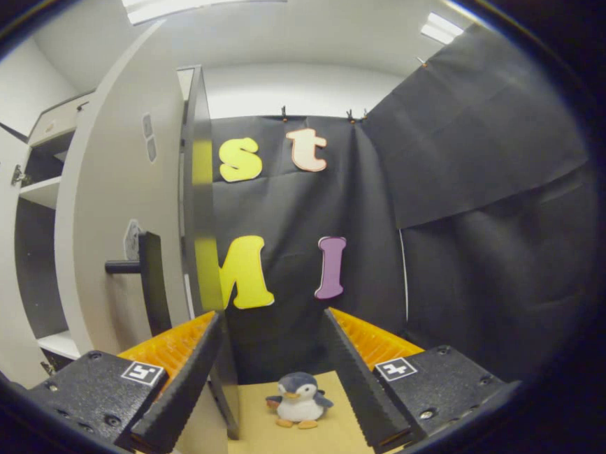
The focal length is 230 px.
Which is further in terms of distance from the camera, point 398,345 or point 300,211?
point 300,211

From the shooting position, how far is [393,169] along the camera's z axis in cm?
98.8

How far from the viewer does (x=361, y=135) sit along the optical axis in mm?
1084

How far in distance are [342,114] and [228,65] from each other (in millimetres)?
854

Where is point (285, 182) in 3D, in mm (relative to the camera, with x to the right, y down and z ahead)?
(-70, -211, 922)

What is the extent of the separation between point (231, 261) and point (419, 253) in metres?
0.801

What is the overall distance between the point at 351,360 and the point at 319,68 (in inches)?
68.95

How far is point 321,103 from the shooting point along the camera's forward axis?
1.120m

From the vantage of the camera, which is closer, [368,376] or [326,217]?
[368,376]

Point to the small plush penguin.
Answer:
(299, 400)

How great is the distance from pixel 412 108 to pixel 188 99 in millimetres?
904

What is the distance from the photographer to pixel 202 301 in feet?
0.960

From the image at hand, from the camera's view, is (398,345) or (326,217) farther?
(326,217)

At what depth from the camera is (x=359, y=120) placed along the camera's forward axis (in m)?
1.115

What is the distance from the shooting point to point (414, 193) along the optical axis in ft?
2.934

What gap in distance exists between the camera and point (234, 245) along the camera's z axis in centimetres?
81.8

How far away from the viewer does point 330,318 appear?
0.442ft

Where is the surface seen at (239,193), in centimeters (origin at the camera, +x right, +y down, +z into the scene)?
(-25.4, -15.4, 87.1)
